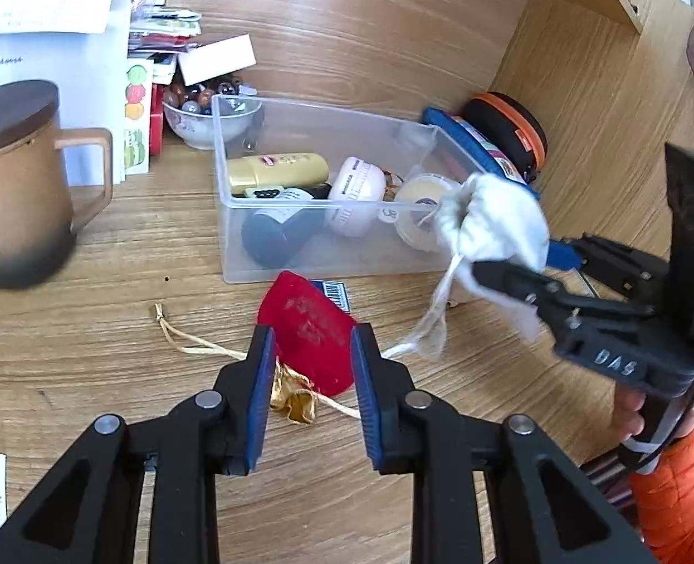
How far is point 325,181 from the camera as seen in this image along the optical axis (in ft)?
1.058

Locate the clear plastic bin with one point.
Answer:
(226, 200)

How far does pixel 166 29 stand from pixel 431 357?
12.76 inches

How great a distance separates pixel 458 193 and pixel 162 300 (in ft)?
0.626

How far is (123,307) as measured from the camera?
0.180m

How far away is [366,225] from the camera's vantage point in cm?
21.8

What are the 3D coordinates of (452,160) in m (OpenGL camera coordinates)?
(0.119, 0.132, -0.350)

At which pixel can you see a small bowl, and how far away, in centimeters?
(199, 122), 27.0 centimeters

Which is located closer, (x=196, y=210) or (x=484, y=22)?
(x=196, y=210)

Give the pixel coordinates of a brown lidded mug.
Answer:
[4, 189]

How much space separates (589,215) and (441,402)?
1.588 feet

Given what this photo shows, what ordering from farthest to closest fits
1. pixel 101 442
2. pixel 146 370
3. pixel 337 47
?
pixel 337 47
pixel 146 370
pixel 101 442

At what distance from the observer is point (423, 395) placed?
3.25 inches

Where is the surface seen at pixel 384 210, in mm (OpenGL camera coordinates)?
(23, 44, -209)

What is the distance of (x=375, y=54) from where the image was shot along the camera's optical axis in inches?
15.31

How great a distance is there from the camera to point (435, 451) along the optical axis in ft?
0.213

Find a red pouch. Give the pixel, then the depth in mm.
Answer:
(310, 329), 179 mm

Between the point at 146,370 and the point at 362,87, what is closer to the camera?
the point at 146,370

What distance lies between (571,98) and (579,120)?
0.117 ft

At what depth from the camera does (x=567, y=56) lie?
14.06 inches

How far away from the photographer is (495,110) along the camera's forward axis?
43.9 cm
